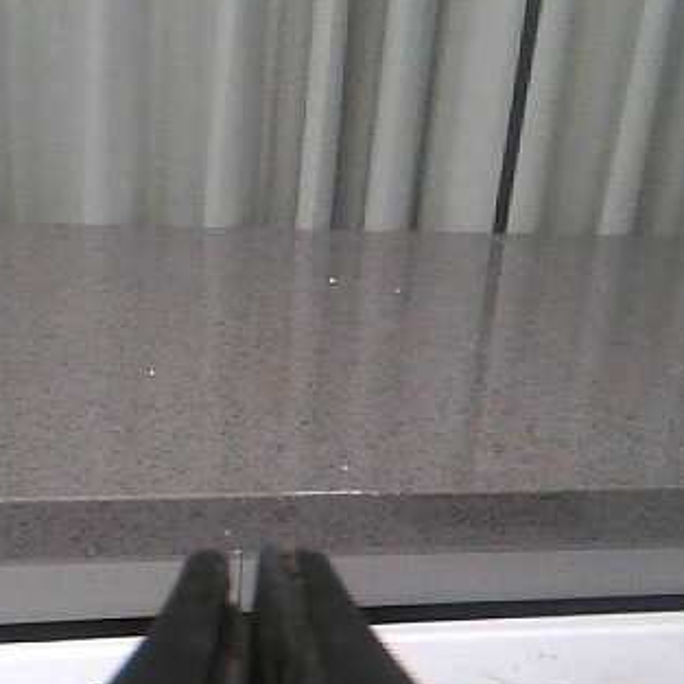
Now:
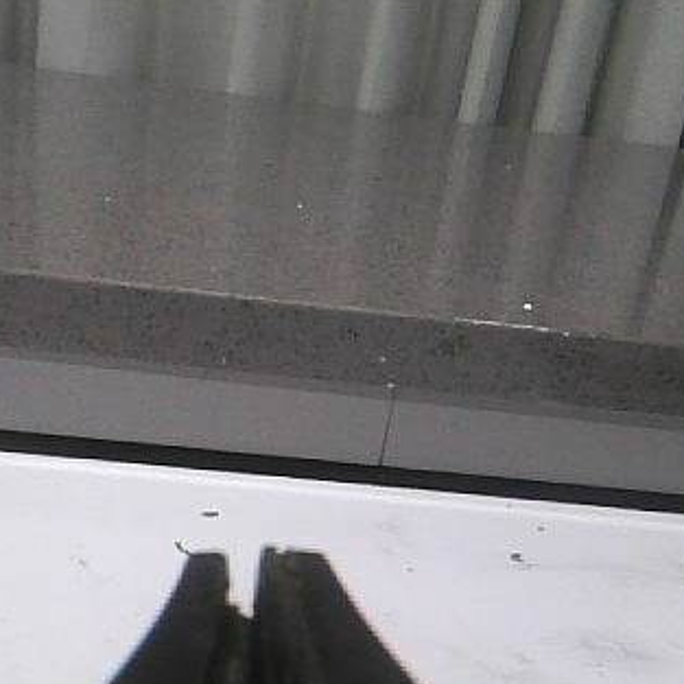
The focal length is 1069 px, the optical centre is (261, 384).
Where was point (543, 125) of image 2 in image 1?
[373, 220]
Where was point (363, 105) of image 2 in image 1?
[209, 221]
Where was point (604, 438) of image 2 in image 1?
[419, 568]
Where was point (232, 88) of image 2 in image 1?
[88, 217]
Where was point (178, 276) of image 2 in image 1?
[45, 483]
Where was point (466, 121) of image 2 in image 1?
[304, 226]
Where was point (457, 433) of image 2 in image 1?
hidden
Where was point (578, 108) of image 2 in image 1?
[402, 206]
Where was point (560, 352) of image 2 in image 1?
[373, 509]
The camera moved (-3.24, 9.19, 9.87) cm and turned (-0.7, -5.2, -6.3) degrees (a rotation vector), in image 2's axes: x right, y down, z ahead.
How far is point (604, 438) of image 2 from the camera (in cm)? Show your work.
In image 1: (419, 568)
Lens distortion: small
Corrected for the turn = (419, 568) rotated by (0.7, 5.2, 6.3) degrees = (498, 579)
Shift in y = 579 - 438 = 141 px
Pixels from centre = 579 - 384 = 195 px
Depth = (focal length * move down - pixels from centre * move ahead) / shift = (1069 * 9.19 - 195 * 9.87) / 141 = (9824.11 - 1924.65) / 141 = 7899.46 / 141 = 56.0 cm
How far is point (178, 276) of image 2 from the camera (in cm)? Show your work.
In image 1: (45, 483)
Lens distortion: small
Corrected for the turn = (45, 483) rotated by (0.7, 5.2, 6.3) degrees = (136, 450)
Shift in y = 450 - 276 = 174 px
Pixels from centre = 450 - 384 = 66 px
Depth = (focal length * move down - pixels from centre * move ahead) / shift = (1069 * 9.19 - 66 * 9.87) / 174 = (9824.11 - 651.42) / 174 = 9172.69 / 174 = 52.7 cm
